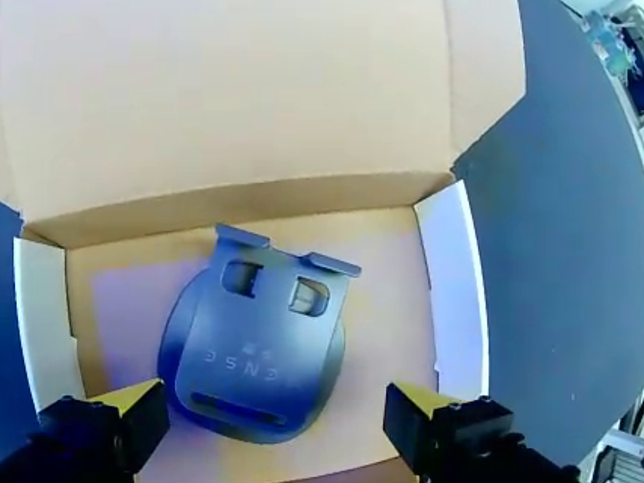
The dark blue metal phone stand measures 82mm across.
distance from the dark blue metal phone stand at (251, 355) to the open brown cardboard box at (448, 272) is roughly 95mm
